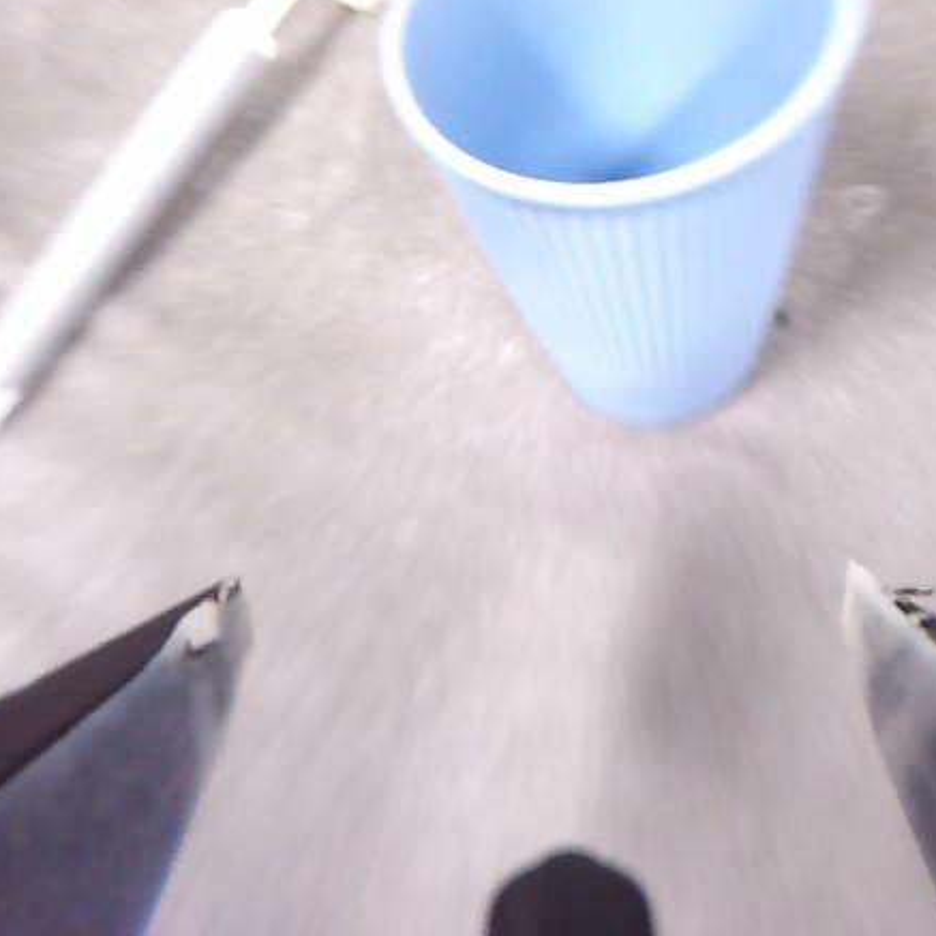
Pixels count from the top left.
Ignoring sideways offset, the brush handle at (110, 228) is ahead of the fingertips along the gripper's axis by 0.187 meters.
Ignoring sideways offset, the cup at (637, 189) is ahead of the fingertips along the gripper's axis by 0.037 meters.
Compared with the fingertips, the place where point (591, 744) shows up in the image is lower.
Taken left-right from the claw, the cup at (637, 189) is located 0.013 meters to the right.
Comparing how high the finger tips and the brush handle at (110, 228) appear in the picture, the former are lower.
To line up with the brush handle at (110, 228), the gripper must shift left.
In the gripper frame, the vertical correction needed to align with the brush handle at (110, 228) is 0.019 meters up.
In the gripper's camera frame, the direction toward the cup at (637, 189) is up.
